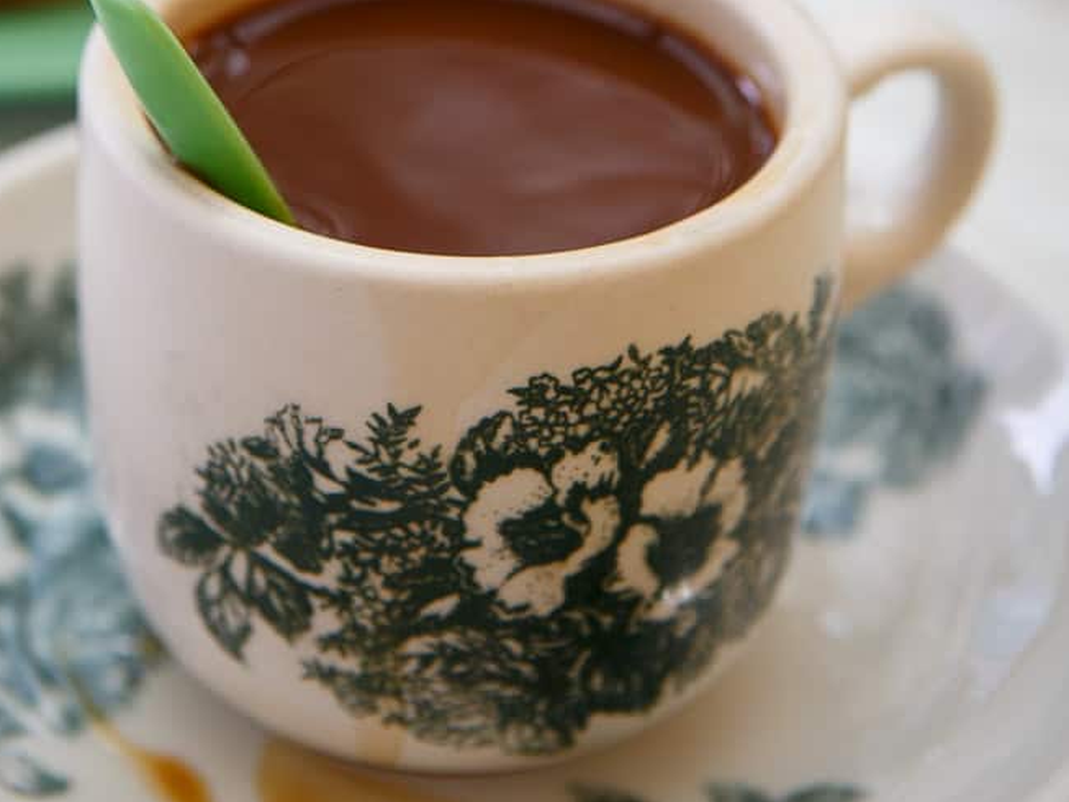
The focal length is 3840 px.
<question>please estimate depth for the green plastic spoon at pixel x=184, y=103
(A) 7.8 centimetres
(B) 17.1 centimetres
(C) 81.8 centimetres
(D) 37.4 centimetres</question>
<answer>(D) 37.4 centimetres</answer>
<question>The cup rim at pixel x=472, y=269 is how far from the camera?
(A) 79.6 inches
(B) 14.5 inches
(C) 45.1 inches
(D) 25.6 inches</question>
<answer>(B) 14.5 inches</answer>
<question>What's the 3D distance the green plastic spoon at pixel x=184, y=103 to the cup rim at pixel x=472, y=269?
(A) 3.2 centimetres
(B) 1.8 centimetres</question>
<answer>(A) 3.2 centimetres</answer>
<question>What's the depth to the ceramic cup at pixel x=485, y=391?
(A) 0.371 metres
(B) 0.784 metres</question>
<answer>(A) 0.371 metres</answer>
